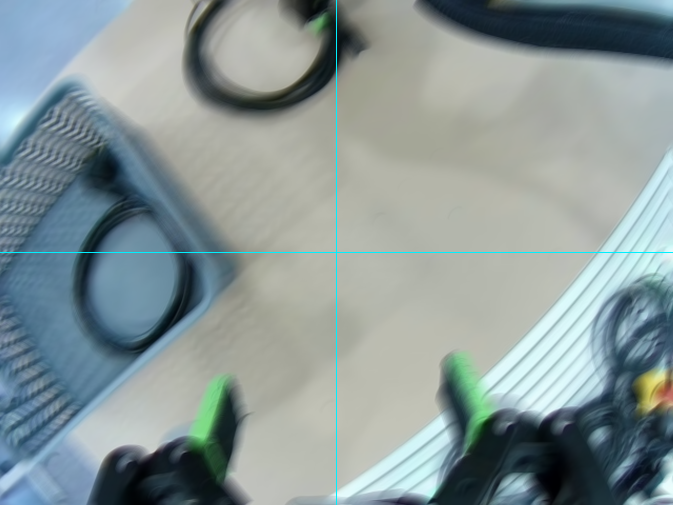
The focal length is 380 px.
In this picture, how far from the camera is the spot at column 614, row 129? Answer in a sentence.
The spot at column 614, row 129 has a depth from the camera of 14.7 inches.

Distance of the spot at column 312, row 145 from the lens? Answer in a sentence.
Relative to the camera, the spot at column 312, row 145 sits at a depth of 14.2 inches.

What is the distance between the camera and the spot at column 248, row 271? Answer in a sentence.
The distance between the camera and the spot at column 248, row 271 comes out to 14.4 inches.

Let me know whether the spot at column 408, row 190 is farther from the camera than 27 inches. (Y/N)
N

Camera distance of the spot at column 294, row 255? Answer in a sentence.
The z-distance from the camera to the spot at column 294, row 255 is 14.5 inches.

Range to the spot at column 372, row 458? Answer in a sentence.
Looking through the camera, the spot at column 372, row 458 is about 15.2 inches away.

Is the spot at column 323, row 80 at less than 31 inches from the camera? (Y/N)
Y

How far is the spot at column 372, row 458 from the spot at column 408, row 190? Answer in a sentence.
The actual distance between the spot at column 372, row 458 and the spot at column 408, row 190 is close to 11.5 inches.

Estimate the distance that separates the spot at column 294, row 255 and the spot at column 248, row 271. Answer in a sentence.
Measured point to point, the spot at column 294, row 255 and the spot at column 248, row 271 are 1.9 inches apart.

